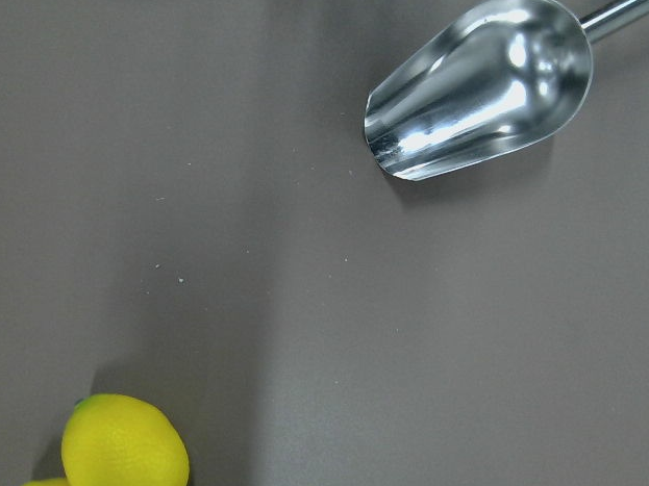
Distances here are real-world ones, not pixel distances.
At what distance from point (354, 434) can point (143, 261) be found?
196 millimetres

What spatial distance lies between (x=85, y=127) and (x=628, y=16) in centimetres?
37.6

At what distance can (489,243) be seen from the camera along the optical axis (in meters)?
0.35

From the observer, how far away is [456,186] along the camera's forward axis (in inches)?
13.69

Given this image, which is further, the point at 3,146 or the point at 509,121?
the point at 3,146

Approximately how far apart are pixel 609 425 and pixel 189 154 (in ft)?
1.19

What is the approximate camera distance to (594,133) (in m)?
0.35

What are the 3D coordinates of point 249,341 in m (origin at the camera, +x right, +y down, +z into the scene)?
(-0.054, 0.071, 0.345)

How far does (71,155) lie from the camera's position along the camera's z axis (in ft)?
1.14

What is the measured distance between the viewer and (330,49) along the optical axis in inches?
13.77

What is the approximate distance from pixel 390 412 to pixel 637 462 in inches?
7.21

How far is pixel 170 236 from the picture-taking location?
346 millimetres

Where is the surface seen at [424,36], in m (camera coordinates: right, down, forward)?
(0.073, -0.151, 0.352)

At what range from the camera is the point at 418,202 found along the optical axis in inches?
13.69

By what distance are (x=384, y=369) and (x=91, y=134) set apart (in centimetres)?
27.1

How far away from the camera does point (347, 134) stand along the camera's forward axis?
0.35 meters

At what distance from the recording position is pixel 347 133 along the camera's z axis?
0.35m

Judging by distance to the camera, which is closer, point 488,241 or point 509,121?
point 509,121

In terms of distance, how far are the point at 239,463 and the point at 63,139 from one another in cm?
26.5

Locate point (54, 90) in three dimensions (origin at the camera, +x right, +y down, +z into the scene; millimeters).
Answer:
(-195, -111, 347)
